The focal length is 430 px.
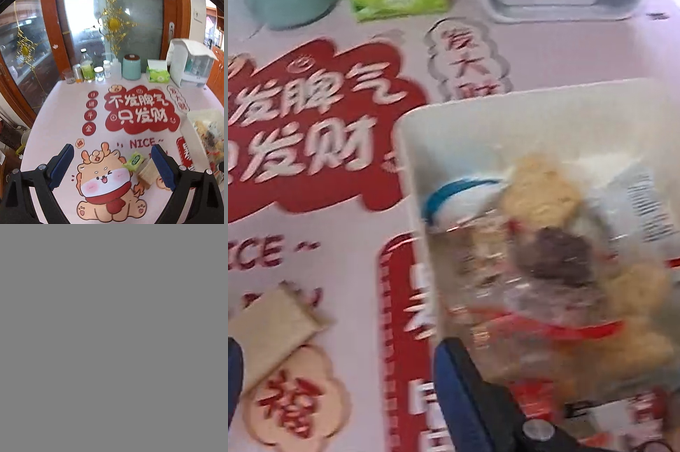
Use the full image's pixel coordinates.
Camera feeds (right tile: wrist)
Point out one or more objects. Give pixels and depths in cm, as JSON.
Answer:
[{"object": "white bin", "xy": [602, 103], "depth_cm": 34.0}]

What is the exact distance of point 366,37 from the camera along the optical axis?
52.1cm

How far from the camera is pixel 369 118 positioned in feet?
1.424

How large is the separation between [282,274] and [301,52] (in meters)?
0.333

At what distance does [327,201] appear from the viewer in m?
0.375

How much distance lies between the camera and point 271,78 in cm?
48.6

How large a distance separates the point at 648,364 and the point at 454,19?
0.480m

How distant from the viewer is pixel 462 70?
472 mm

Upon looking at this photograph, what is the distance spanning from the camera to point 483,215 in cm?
31.0

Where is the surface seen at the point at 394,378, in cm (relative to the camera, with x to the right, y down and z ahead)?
(-3.9, 10.9, 29.0)

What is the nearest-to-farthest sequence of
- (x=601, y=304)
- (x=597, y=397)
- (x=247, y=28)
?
(x=597, y=397)
(x=601, y=304)
(x=247, y=28)

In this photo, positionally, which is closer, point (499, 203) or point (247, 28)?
point (499, 203)

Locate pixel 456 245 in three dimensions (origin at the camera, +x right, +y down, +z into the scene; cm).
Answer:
(0.2, 1.3, 30.0)

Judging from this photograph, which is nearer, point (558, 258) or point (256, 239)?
point (558, 258)

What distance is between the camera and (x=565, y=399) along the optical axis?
239 millimetres

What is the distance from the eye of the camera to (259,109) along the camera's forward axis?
0.453 metres

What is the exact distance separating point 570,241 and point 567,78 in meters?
0.259

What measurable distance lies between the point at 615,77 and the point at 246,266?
45.2cm
